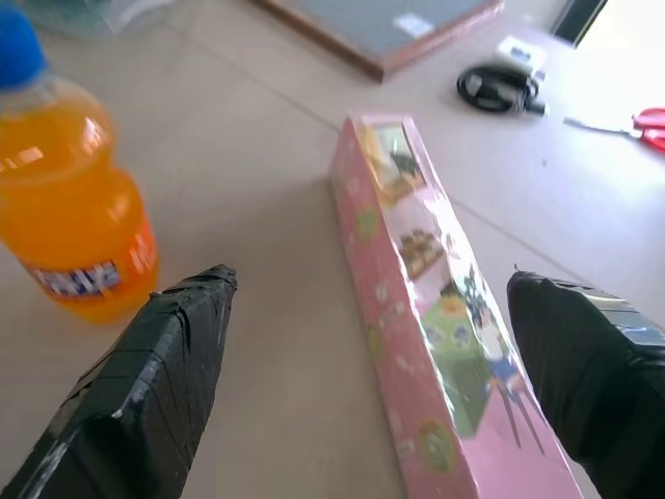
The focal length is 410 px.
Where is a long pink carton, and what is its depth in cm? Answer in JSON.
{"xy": [436, 332], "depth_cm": 19.1}
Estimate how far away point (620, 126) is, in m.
0.435
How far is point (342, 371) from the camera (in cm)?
23.0
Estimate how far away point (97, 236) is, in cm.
17.7
